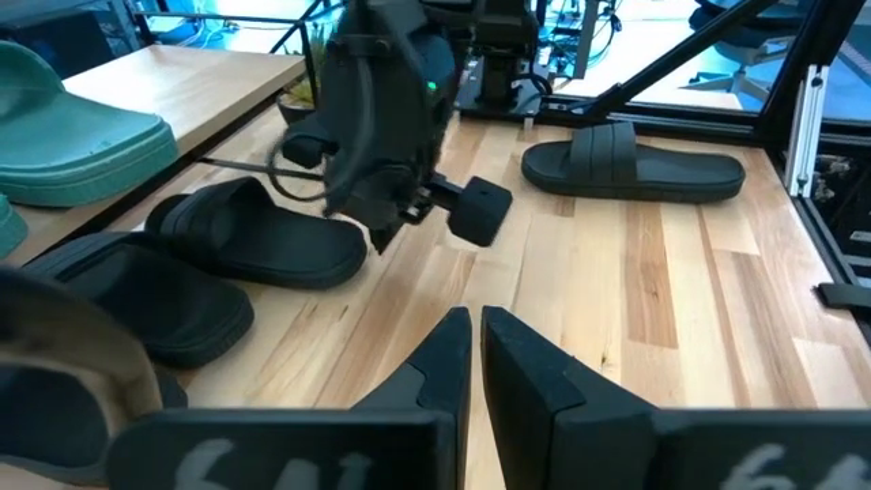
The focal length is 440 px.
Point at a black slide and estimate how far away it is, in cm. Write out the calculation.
Pixel: (603, 168)
Endpoints: (523, 156), (742, 167)
Span in the image = √((742 - 523)² + (167 - 156)²) = 219 px
True span ≈ 24.8 cm
Distance from the camera = focal length · true span / span in the image = 440 · 24.8 / 219 = 49.8 cm
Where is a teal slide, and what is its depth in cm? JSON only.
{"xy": [86, 149], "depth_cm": 25.1}
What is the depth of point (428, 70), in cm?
22.1
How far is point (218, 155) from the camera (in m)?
0.600
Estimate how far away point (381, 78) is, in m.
0.219
